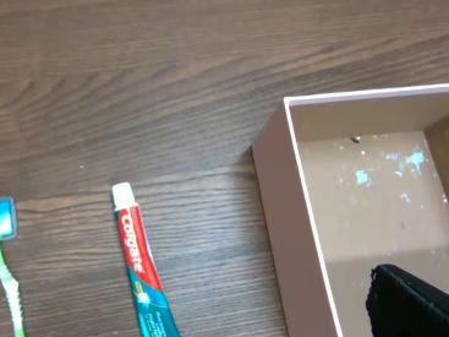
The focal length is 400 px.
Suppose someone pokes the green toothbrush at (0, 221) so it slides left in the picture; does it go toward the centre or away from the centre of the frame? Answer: away from the centre
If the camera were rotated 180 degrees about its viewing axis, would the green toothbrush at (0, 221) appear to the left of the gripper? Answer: no
